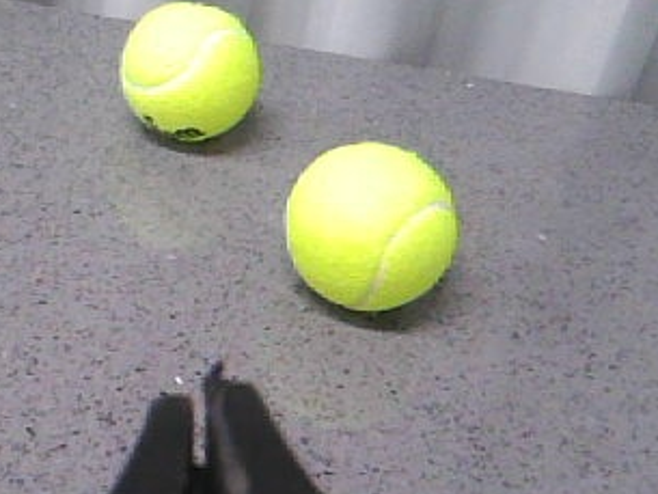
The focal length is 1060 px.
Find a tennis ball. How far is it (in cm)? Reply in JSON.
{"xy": [369, 208], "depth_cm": 39.8}
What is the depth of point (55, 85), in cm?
55.7
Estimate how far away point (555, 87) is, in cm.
65.4
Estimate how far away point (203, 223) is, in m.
0.468
